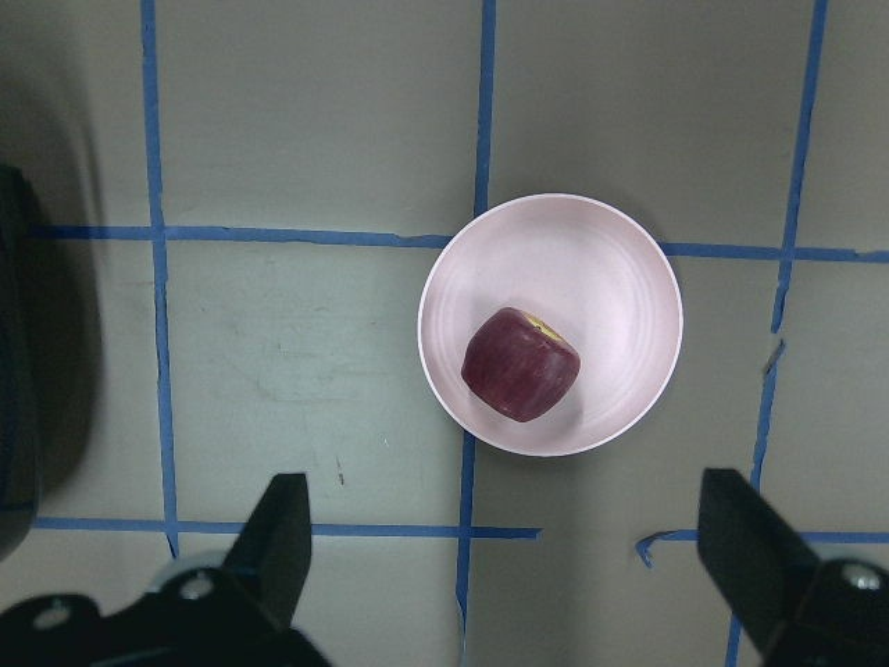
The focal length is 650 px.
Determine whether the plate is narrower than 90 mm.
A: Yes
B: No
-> B: No
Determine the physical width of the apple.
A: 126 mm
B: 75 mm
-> B: 75 mm
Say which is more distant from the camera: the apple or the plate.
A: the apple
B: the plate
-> B: the plate
